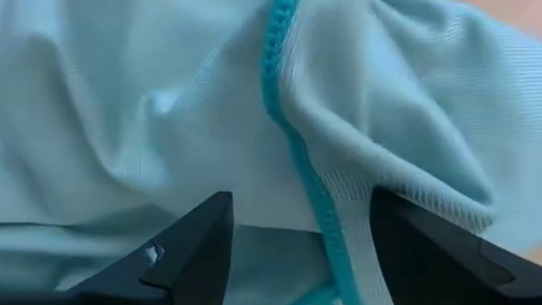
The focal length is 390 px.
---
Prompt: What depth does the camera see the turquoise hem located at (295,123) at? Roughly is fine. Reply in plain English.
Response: Somewhere near 4 inches.

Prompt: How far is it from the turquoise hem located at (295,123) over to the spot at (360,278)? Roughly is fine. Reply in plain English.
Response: It's about 2 inches.

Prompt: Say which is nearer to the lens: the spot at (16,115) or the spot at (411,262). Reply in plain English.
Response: The spot at (411,262) is closer.

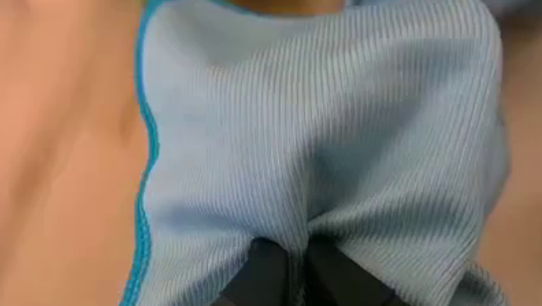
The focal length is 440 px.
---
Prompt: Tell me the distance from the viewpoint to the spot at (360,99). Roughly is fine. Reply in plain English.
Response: Looks like 4 inches.

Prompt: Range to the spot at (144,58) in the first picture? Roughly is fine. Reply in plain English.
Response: It's roughly 5 inches from the lens.

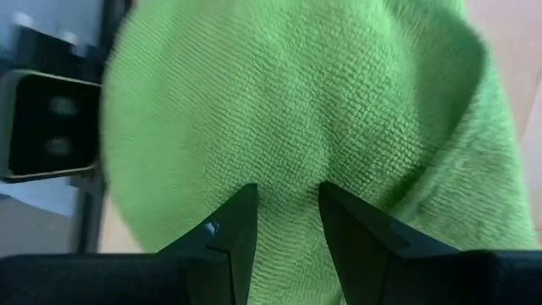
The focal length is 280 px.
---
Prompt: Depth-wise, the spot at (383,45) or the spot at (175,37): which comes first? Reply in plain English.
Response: The spot at (383,45), it seems.

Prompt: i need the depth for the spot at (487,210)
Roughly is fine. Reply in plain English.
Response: It's roughly 3 inches from the lens.

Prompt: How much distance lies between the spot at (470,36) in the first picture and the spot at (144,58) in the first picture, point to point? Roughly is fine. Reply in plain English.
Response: Approximately 4 inches.

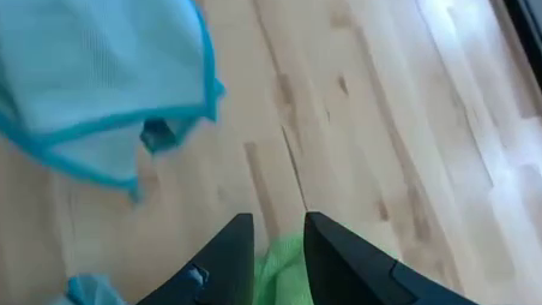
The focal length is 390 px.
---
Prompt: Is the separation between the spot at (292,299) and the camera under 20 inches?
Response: Yes.

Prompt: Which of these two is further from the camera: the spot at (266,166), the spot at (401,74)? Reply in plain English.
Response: The spot at (401,74) sits farther back.

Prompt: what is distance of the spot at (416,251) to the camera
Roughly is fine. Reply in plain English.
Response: 16 inches or so.

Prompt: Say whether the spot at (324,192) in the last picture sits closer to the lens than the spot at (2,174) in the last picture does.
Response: No.

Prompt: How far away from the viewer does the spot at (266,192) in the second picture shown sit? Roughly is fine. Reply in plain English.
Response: Estimated at 4 inches.

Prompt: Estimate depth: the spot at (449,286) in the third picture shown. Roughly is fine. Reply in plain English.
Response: 2 inches.

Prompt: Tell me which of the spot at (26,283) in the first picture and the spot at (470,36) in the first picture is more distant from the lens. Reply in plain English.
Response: The spot at (26,283) in the first picture, it's more distant.

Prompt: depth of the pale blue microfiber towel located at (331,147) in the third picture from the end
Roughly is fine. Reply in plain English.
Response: Somewhere near 4 inches.

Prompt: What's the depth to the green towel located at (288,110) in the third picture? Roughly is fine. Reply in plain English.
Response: Its depth is about 4 inches.

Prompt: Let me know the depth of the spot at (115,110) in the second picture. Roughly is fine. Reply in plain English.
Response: 13 inches from the camera.

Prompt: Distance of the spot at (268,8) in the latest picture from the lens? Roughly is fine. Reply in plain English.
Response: Around 17 inches.

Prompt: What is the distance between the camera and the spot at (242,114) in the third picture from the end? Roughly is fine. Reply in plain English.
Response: 4 inches, roughly.

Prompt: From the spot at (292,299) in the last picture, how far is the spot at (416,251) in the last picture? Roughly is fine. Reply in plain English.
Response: My estimate is 9 inches.

